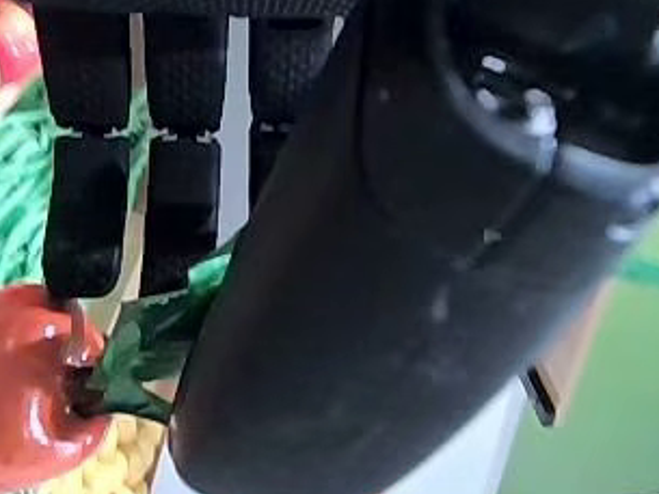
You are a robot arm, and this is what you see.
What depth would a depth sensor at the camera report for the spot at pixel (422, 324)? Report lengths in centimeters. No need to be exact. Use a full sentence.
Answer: The spot at pixel (422, 324) is at a depth of 7 cm.
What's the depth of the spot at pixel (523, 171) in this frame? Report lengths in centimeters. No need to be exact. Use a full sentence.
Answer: The spot at pixel (523, 171) sits 6 cm from the camera.
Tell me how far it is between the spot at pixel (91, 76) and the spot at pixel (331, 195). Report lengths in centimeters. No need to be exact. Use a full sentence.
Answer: A string stretched from the spot at pixel (91, 76) to the spot at pixel (331, 195) would measure 9 cm.
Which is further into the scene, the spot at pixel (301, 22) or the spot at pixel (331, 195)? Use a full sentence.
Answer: Ranking the spot at pixel (301, 22) and the spot at pixel (331, 195) by depth, the farther comes out as the spot at pixel (301, 22).
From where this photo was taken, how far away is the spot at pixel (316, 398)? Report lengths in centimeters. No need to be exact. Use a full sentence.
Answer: From the viewpoint of this photo, the spot at pixel (316, 398) is 8 cm away.
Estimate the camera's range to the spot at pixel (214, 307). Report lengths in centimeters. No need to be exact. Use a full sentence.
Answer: The camera sees the spot at pixel (214, 307) at a depth of 9 cm.
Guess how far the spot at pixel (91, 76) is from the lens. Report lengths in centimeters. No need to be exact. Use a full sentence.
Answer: Looking through the camera, the spot at pixel (91, 76) is about 13 cm away.
